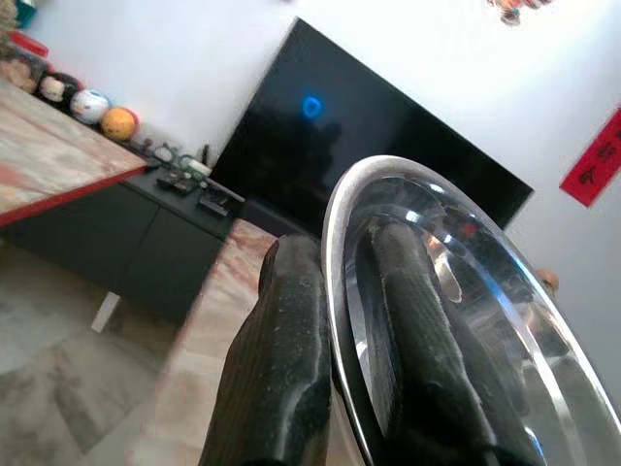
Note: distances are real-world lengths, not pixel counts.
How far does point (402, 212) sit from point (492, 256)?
55mm

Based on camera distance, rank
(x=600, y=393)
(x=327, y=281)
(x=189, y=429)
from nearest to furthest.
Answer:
(x=327, y=281)
(x=600, y=393)
(x=189, y=429)

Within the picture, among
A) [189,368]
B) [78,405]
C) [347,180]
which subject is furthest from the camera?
[78,405]

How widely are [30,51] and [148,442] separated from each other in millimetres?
1336

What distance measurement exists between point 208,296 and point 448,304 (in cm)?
46.1

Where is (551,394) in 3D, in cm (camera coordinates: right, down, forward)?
(10.2, 6.9, 16.7)

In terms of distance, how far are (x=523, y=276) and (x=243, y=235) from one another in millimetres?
645

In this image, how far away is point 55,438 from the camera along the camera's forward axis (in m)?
0.946

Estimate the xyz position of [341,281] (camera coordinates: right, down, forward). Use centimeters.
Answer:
(0.6, 1.0, 8.0)

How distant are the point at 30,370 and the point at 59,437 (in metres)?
0.223

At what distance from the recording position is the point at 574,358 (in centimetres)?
16.9

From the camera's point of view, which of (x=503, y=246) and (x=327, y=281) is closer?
(x=327, y=281)

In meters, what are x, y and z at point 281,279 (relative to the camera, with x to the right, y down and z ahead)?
(-0.006, 0.009, 0.074)

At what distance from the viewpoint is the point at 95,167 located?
66.3 cm

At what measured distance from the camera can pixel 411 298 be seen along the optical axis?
6.6 cm

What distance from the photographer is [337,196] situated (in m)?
0.104

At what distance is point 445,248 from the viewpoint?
0.185m

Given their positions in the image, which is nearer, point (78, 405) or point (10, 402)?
point (10, 402)

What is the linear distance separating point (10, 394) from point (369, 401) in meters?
1.243

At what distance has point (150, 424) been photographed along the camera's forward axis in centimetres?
28.0

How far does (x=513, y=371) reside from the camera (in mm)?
173

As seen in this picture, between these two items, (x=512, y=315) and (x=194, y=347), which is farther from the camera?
(x=194, y=347)

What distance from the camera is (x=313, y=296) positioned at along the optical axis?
70 millimetres
